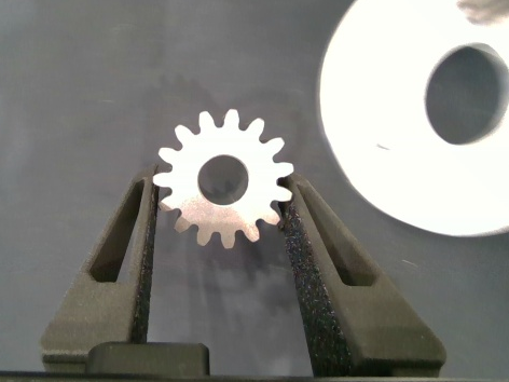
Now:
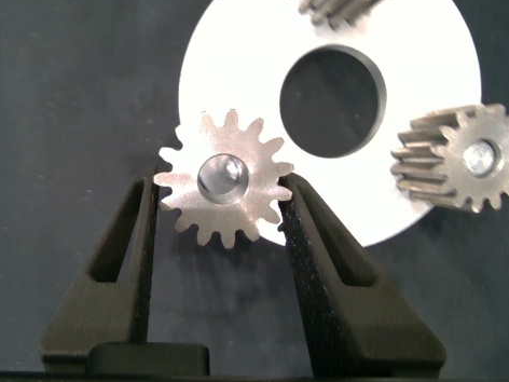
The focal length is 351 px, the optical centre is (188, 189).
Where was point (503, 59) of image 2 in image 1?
out of view
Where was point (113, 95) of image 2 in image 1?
[269, 61]
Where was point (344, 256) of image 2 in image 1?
on the gripper
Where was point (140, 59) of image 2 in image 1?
[299, 33]
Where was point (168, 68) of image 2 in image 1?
[323, 44]
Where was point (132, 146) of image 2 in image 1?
[278, 110]
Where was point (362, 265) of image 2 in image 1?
on the gripper
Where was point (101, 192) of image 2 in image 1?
hidden
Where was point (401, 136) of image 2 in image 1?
out of view
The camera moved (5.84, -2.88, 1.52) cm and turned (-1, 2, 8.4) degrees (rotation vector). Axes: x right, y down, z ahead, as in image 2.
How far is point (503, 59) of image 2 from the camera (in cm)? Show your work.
In image 1: out of view, so can't triangulate
Estimated depth ≈ 16.4 cm
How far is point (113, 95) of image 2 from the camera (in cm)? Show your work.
In image 1: (269, 61)
Lens distortion: small
With the camera's turn undone = (269, 61) rotated by (1, -2, -8.4) degrees = (237, 45)
Shift in x = 237 - 113 = 124 px
Pixels from centre = 237 - 188 = 49 px
Depth = (focal length × move right - pixels from centre × move ahead) / shift = (351 × 5.84 - 49 × 1.52) / 124 = (2049.84 - 74.48) / 124 = 1975.36 / 124 = 15.9 cm
